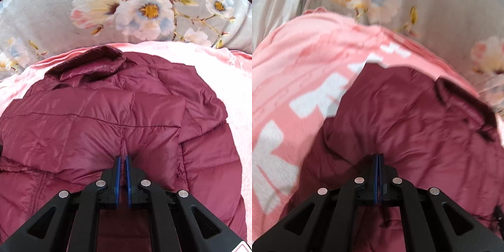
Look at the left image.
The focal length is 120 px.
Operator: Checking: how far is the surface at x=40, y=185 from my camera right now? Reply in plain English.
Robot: Roughly 106 millimeters from the viewpoint.
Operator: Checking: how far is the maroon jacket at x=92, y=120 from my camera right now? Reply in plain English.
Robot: Roughly 131 millimeters from the viewpoint.
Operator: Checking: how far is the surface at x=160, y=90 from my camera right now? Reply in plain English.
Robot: Roughly 163 millimeters from the viewpoint.
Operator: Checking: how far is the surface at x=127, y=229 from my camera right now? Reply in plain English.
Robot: Roughly 75 millimeters from the viewpoint.
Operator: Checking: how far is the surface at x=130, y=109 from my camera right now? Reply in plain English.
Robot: Roughly 135 millimeters from the viewpoint.
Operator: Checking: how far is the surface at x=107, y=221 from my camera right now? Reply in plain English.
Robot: Roughly 79 millimeters from the viewpoint.
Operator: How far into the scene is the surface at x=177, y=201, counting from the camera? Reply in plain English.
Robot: I'd say 57 millimeters.
